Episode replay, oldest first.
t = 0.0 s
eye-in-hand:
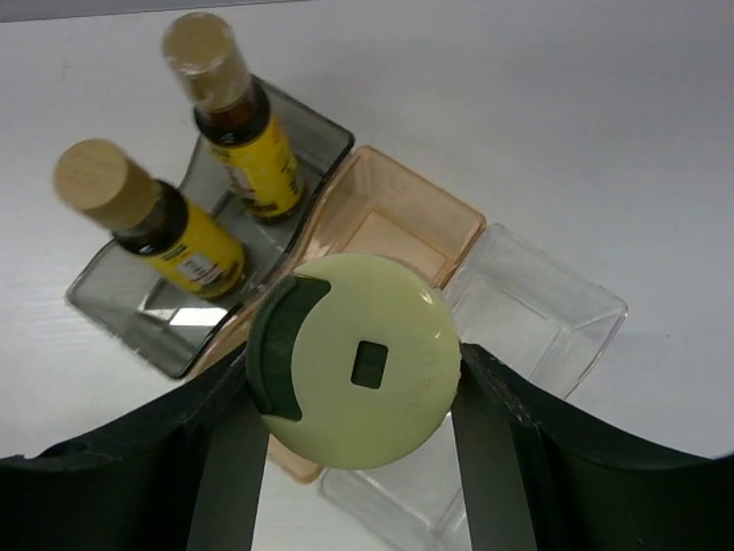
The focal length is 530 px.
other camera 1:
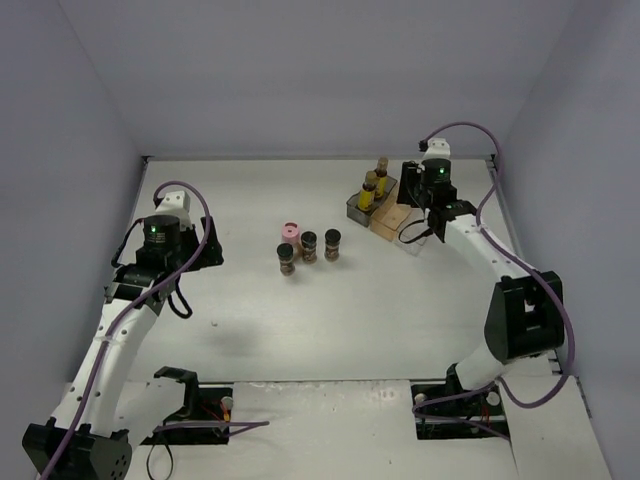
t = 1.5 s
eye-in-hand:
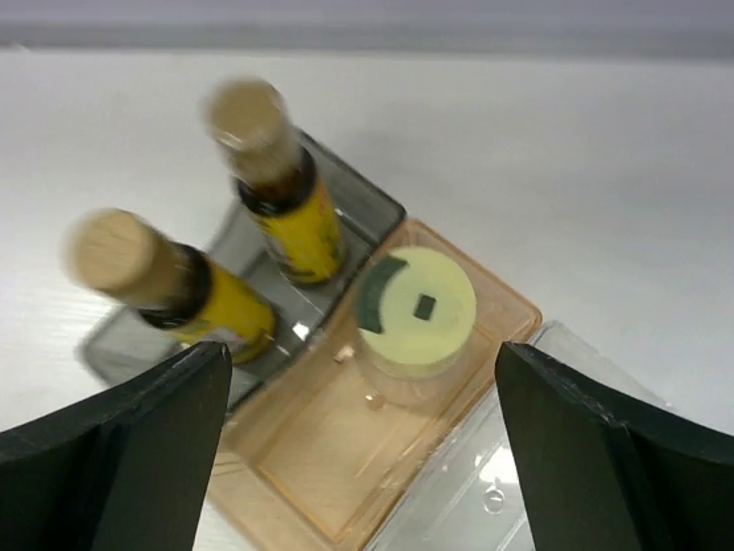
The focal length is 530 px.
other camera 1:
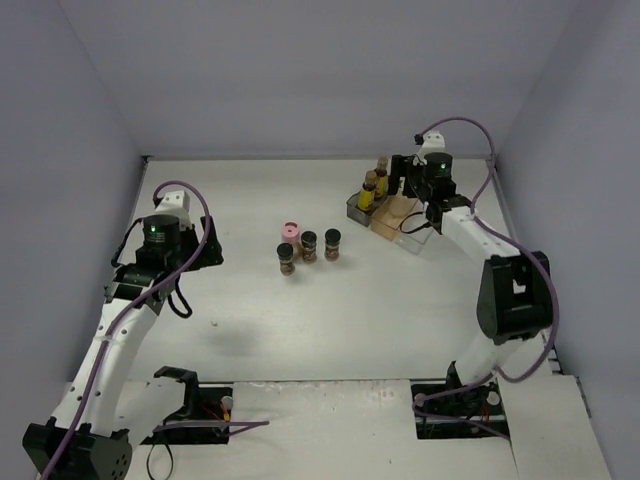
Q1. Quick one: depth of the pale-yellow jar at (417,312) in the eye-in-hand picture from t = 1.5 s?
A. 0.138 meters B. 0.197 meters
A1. B. 0.197 meters

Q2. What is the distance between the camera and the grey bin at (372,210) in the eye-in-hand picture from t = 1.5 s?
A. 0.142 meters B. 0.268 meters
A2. B. 0.268 meters

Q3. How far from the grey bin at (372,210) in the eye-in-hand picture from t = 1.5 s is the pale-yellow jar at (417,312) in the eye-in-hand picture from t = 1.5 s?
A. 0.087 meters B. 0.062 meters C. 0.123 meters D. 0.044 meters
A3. A. 0.087 meters

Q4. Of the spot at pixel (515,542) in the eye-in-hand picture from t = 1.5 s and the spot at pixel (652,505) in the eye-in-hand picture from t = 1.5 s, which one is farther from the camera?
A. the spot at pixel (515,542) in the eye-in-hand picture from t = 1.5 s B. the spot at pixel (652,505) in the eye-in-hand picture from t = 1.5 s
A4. A. the spot at pixel (515,542) in the eye-in-hand picture from t = 1.5 s

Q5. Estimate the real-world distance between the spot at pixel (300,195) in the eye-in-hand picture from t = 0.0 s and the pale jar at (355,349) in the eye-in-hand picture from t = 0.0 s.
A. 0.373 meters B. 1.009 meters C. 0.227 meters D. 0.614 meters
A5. C. 0.227 meters

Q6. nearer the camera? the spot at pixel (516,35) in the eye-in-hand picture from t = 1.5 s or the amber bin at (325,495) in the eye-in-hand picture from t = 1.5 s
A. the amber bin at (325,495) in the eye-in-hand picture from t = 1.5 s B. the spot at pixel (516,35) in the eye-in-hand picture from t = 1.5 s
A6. A. the amber bin at (325,495) in the eye-in-hand picture from t = 1.5 s

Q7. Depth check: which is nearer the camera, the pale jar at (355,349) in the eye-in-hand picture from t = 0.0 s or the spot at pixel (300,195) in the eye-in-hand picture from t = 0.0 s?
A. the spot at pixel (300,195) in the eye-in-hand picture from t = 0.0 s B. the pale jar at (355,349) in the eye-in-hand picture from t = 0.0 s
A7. B. the pale jar at (355,349) in the eye-in-hand picture from t = 0.0 s

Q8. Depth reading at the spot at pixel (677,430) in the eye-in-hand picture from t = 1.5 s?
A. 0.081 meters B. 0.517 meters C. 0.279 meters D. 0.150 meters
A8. A. 0.081 meters

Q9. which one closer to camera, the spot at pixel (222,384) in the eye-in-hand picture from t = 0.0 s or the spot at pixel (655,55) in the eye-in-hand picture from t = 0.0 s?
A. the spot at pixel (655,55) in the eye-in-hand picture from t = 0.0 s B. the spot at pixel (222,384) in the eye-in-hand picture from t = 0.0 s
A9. B. the spot at pixel (222,384) in the eye-in-hand picture from t = 0.0 s

